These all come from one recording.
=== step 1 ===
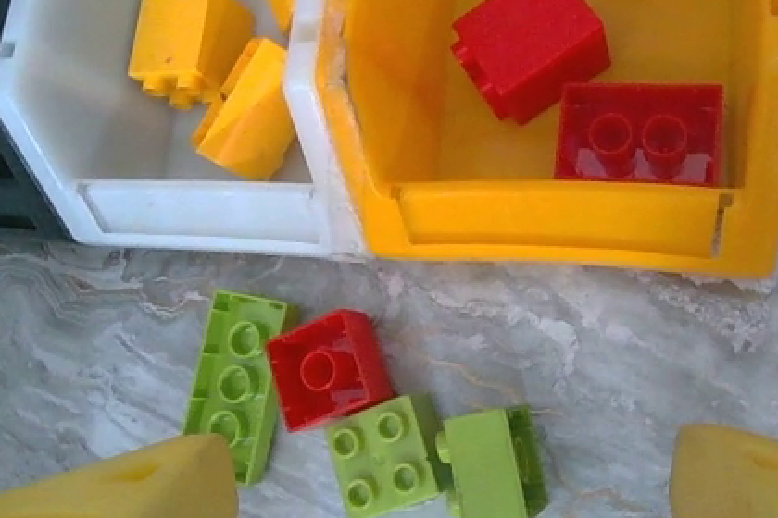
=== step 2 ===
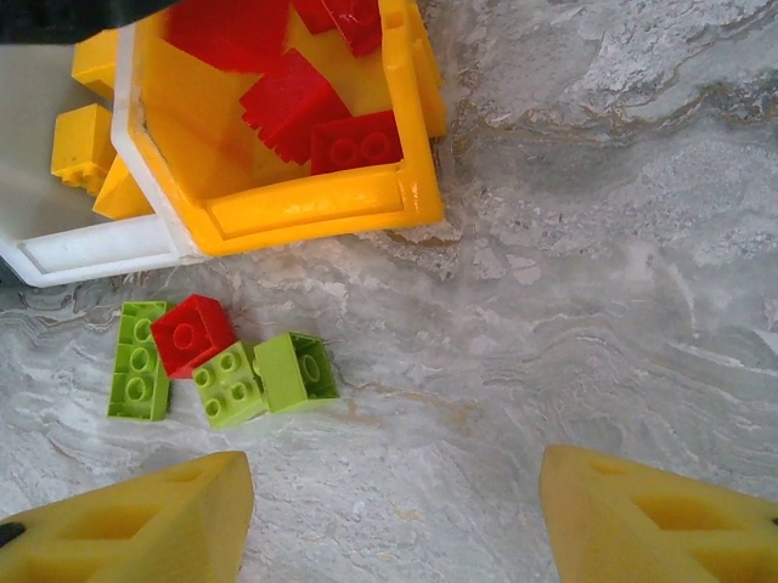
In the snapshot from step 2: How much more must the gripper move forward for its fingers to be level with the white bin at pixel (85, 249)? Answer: about 16.4 cm
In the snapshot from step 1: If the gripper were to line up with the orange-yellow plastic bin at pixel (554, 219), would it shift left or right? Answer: right
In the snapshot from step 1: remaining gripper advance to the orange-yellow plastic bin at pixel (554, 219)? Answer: about 11.4 cm
